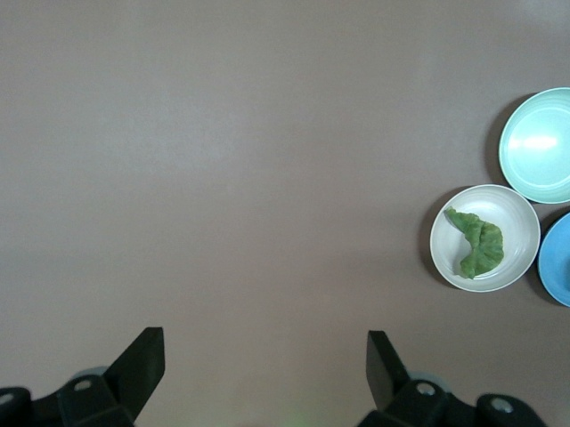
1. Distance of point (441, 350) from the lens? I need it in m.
0.68 meters
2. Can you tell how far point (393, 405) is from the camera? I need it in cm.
10 centimeters
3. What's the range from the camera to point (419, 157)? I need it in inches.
25 inches
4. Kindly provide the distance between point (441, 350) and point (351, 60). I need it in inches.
23 inches
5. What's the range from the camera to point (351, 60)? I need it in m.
0.61 meters
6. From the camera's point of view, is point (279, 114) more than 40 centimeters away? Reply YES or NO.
YES
